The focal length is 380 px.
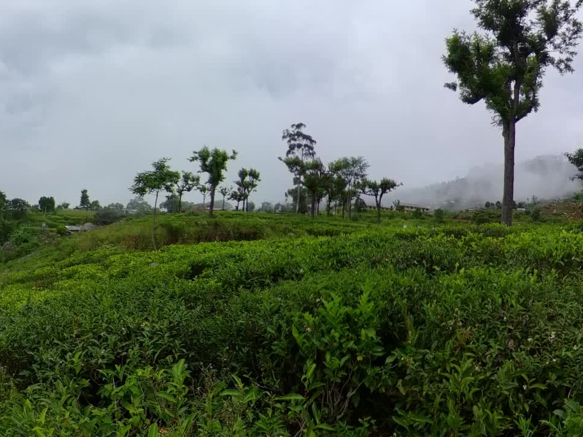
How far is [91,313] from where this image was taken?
303 cm

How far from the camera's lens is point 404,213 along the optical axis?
4949 cm

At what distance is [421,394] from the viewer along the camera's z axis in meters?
1.78

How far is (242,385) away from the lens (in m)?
1.78

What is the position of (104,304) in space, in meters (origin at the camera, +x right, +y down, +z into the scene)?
(-1.52, 0.70, 3.25)

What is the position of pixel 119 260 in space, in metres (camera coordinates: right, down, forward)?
(-4.15, 1.02, 9.65)

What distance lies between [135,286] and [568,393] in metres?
3.72

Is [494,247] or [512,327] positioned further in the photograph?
[494,247]

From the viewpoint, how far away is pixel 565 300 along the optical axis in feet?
7.27

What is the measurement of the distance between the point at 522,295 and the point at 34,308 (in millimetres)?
4231

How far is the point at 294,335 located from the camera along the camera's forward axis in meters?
2.03

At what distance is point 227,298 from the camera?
10.9 feet

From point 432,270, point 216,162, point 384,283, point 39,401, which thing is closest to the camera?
point 39,401

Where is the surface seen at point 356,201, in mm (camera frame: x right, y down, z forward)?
(8822, -2296, 50047)

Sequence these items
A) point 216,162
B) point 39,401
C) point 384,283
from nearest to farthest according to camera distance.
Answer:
point 39,401
point 384,283
point 216,162

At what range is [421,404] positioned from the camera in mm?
1840

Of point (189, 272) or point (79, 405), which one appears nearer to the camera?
point (79, 405)

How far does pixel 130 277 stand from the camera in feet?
17.3

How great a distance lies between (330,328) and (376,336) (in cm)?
26

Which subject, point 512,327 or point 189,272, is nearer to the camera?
point 512,327

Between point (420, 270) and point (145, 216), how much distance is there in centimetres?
3497

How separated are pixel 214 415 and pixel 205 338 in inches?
30.4

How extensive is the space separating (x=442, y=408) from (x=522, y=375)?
15.5 inches
